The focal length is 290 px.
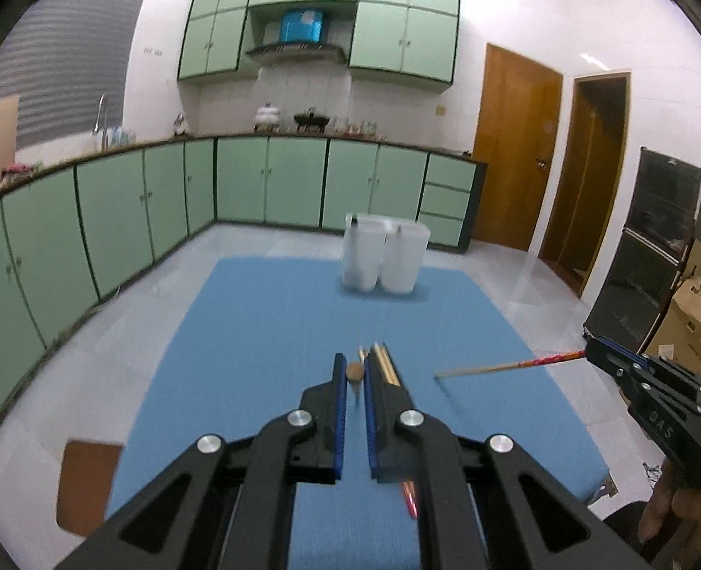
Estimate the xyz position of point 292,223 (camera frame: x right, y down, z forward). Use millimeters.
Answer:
(-468, -496, 2286)

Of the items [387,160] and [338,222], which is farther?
[338,222]

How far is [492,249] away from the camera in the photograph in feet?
8.366

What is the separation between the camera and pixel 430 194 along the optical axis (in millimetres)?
2063

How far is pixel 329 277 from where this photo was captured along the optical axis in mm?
571

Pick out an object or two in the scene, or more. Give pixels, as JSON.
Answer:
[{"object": "red-patterned utensil", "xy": [410, 498]}, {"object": "black cabinet", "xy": [654, 247]}, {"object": "cardboard box", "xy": [696, 323]}, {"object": "plain wooden chopstick", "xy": [354, 373]}]

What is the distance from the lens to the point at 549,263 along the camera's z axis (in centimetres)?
248.3

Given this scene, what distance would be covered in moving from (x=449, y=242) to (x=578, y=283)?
139.2 cm

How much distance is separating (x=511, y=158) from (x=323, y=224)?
192.5 cm

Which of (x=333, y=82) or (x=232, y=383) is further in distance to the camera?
(x=333, y=82)

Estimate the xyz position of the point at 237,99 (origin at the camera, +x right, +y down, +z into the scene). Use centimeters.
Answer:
(-110.8, -181.7, 224.6)

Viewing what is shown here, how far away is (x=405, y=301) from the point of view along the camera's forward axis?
0.527 meters

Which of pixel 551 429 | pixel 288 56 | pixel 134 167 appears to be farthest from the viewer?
pixel 288 56

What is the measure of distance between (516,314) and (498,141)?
5.787 feet

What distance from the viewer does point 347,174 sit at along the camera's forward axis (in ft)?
6.744

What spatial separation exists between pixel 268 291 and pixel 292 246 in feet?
5.127

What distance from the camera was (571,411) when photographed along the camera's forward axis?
0.303 m

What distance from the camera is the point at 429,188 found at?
204.4cm
